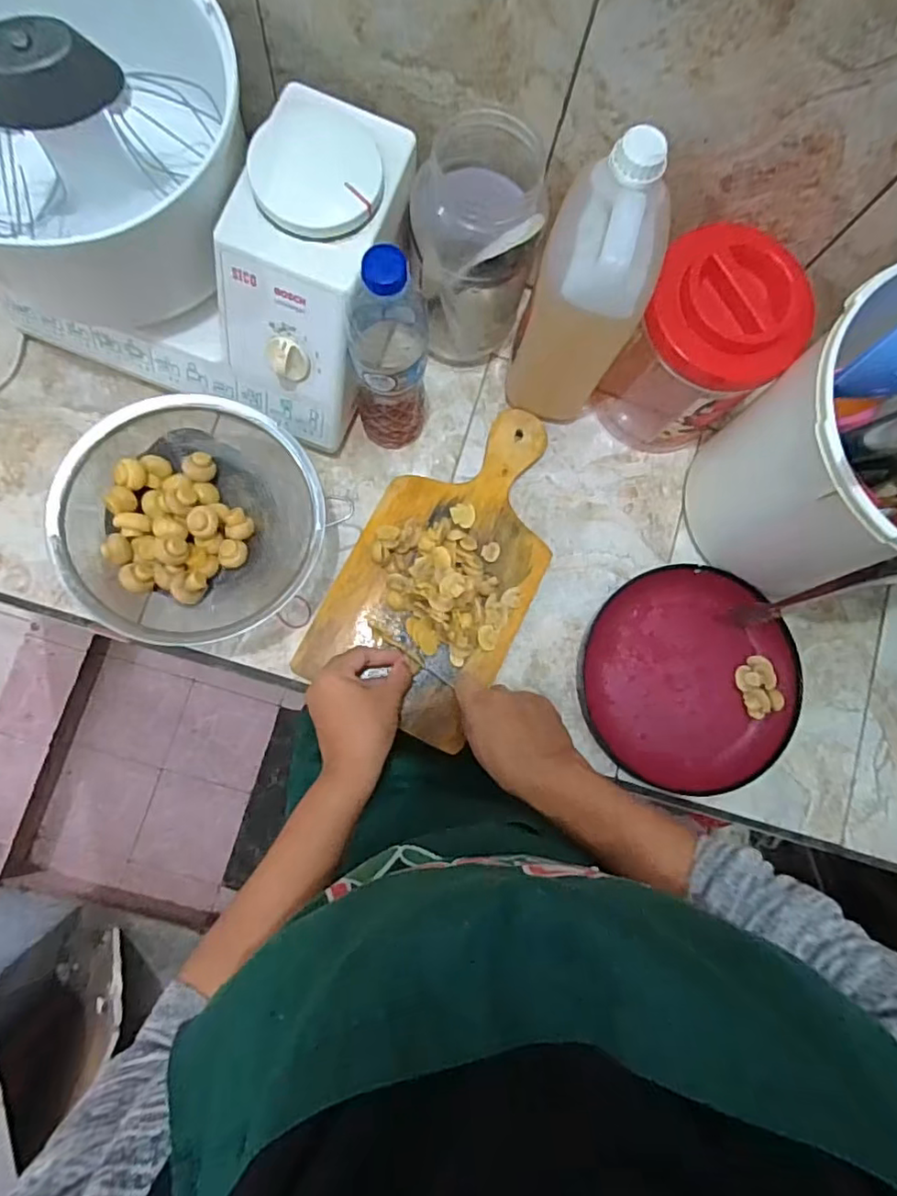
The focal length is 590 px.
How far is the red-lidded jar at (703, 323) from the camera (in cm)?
56.8
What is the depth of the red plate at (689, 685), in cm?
60.5
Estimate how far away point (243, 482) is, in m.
0.490
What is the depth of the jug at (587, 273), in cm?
53.6
